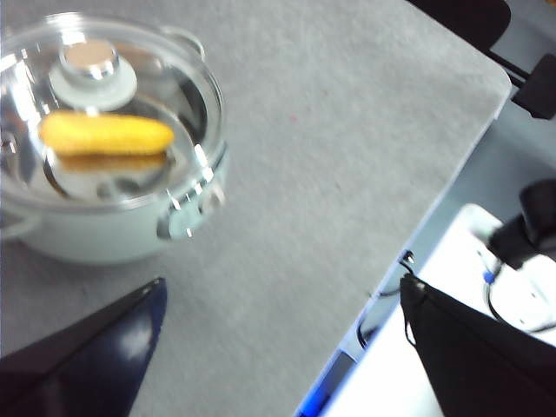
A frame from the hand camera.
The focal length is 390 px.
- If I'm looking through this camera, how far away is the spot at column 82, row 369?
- 8.5 cm.
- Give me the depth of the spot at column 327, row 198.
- 55.6 cm.
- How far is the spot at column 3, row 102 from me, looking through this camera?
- 36.5 cm.
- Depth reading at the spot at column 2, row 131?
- 35.7 cm.
